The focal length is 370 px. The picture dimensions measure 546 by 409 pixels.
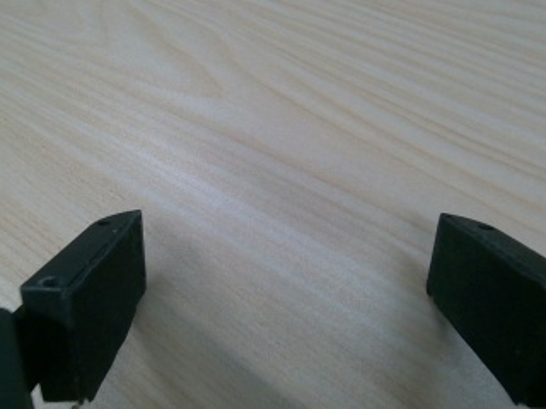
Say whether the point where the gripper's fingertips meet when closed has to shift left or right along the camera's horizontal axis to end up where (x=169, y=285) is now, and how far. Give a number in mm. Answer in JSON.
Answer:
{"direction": "left", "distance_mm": 31}

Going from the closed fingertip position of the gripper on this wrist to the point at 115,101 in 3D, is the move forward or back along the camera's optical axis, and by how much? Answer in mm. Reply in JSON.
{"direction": "forward", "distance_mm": 21}

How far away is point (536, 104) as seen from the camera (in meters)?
0.142

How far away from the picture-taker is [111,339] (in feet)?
0.218

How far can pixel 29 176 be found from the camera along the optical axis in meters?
0.116

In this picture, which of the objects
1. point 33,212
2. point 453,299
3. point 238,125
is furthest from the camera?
point 238,125

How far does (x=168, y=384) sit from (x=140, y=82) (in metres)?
0.106

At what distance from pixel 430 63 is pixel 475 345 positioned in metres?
0.114

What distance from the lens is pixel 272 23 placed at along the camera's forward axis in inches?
6.28

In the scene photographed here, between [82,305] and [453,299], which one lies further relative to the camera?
[453,299]

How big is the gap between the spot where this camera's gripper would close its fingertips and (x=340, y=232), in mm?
18

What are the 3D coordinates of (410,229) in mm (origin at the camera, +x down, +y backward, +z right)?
(7, -114, 41)

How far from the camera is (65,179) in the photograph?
0.116m

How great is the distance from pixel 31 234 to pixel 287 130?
8.9cm

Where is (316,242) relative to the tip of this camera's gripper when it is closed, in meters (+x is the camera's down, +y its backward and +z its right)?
(0.003, 0.002, 0.011)

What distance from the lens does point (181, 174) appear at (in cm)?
12.0

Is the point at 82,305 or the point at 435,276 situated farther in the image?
the point at 435,276

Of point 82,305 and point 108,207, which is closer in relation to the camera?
point 82,305

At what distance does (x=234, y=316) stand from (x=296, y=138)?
63mm

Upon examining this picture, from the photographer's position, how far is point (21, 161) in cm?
11.9

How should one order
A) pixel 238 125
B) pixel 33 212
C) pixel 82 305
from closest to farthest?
pixel 82 305
pixel 33 212
pixel 238 125

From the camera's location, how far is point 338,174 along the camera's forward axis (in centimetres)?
12.3

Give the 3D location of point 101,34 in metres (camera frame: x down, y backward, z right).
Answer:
(-0.072, -0.151, -0.072)

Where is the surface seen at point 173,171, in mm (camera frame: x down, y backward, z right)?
(-11, -120, -33)

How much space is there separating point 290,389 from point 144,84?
11.6 cm

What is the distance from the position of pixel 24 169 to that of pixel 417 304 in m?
0.129

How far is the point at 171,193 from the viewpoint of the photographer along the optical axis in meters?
0.116
